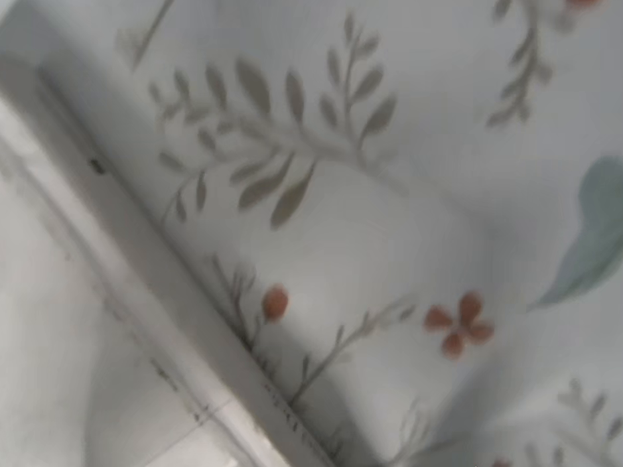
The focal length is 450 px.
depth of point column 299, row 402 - 0.102 m
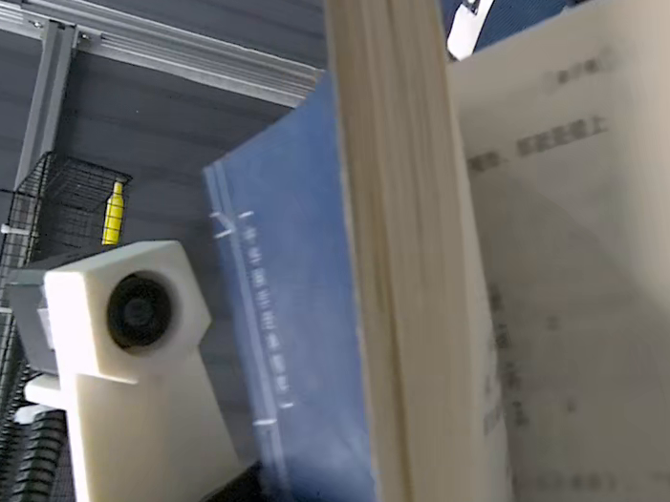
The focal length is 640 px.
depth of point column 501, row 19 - 0.385 m
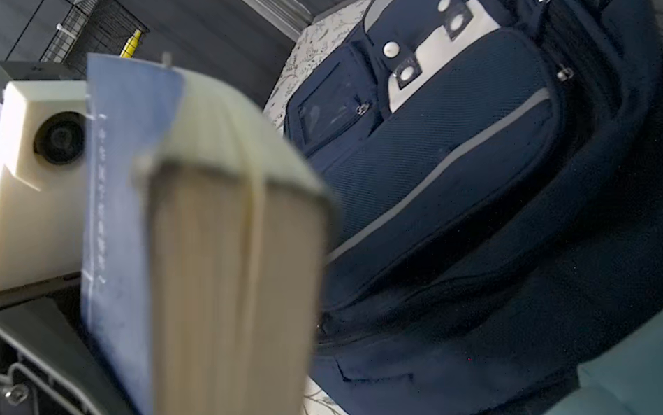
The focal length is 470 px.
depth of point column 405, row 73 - 0.450 m
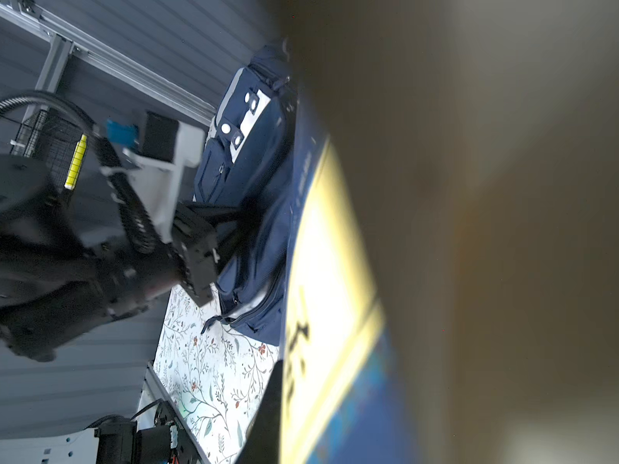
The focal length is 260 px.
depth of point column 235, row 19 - 0.507 m
